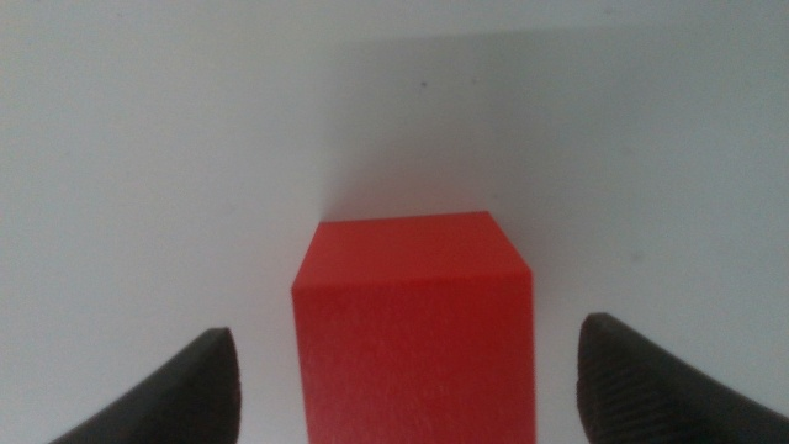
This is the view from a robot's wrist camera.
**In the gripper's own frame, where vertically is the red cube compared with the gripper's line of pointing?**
14 mm up

